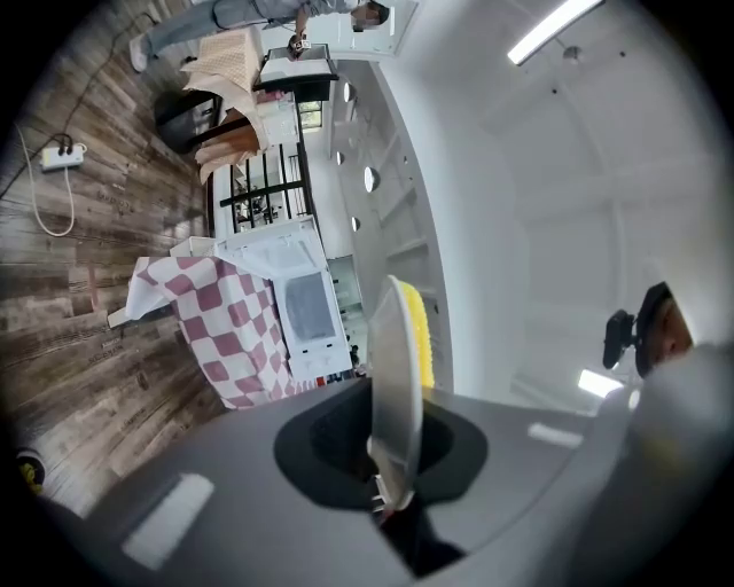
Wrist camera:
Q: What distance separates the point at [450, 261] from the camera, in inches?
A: 70.7 inches
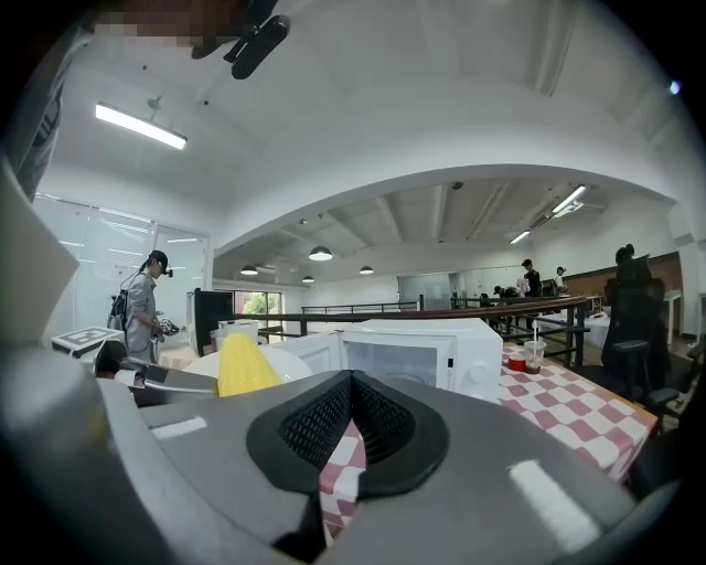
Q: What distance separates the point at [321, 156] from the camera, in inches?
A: 67.4 inches
